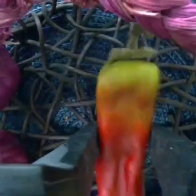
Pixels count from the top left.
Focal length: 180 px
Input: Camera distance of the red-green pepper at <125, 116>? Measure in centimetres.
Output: ~9.2 centimetres
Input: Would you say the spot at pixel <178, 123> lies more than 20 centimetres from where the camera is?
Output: no
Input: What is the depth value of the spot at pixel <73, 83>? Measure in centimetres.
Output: ~14.7 centimetres
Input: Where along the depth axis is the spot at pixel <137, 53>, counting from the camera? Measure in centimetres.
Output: ~9.5 centimetres
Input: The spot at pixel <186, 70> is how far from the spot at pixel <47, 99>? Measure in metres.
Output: ~0.115 metres
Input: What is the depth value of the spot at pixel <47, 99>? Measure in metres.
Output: ~0.153 metres
